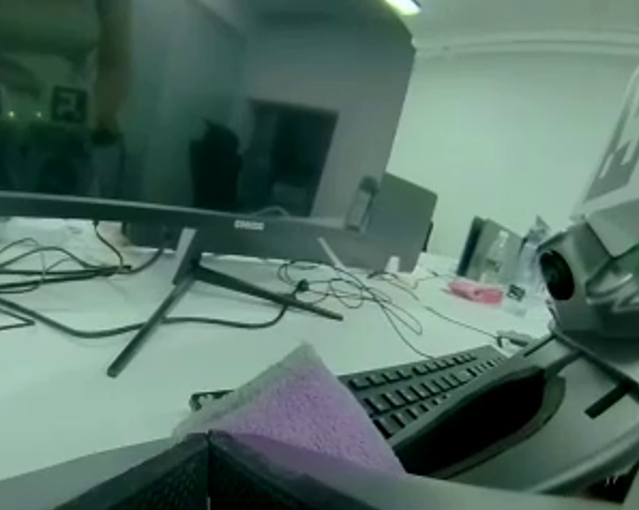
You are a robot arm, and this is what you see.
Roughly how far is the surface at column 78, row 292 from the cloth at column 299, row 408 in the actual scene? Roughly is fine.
30 cm
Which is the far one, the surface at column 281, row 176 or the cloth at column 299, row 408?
The surface at column 281, row 176
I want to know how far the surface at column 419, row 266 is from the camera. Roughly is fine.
127 cm
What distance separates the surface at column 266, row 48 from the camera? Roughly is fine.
28 cm
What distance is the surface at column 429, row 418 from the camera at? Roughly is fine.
12 cm
